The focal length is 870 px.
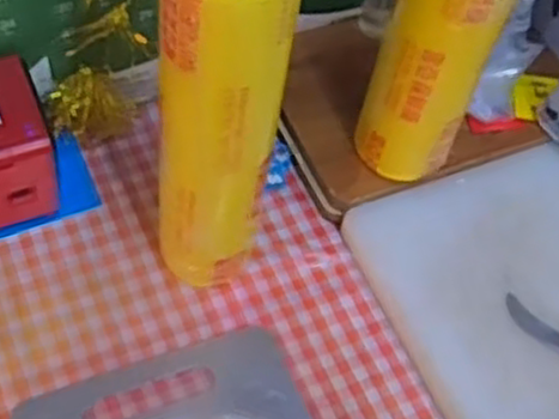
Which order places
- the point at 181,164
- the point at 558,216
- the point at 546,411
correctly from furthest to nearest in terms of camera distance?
1. the point at 558,216
2. the point at 546,411
3. the point at 181,164

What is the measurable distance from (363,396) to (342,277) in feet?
0.38

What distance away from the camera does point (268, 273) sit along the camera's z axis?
799 millimetres

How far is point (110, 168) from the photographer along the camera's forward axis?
847mm

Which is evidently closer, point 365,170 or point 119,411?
point 119,411

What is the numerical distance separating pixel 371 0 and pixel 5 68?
1.254 ft

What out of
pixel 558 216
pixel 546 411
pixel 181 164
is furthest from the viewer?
pixel 558 216

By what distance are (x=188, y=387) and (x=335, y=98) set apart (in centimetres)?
31.5

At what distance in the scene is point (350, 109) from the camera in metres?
0.85

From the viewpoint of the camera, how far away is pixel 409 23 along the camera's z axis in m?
0.69

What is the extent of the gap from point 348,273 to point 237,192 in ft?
0.59

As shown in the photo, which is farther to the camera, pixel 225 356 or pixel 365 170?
pixel 365 170

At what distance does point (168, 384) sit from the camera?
743 millimetres

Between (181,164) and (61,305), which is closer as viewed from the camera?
(181,164)

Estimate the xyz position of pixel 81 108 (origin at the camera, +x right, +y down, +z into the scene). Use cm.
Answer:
(-18.5, -9.5, 80.3)

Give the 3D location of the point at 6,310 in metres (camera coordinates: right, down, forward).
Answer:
(-0.241, 0.089, 0.760)

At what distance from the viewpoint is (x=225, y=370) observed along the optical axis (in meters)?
0.75

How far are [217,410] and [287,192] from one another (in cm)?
23.2

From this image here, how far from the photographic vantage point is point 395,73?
0.73 metres

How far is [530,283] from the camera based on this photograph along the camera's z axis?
79.1 cm

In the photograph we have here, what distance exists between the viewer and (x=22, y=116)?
72.9 centimetres

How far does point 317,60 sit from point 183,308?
28.7cm

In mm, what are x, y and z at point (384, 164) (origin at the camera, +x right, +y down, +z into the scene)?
(98, -42, 811)
